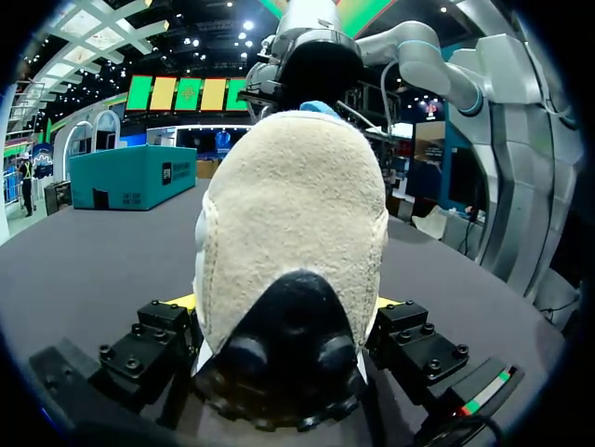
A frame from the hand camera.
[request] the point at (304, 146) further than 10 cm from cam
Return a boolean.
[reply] false
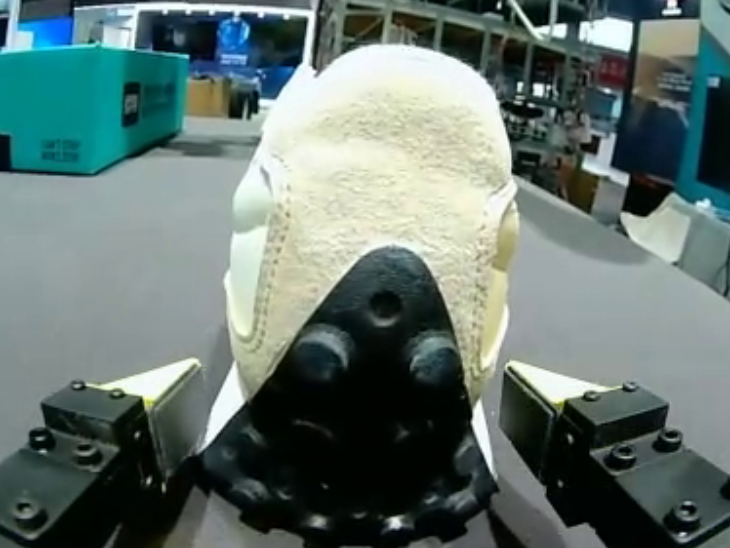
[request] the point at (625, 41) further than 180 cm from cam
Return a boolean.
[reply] true
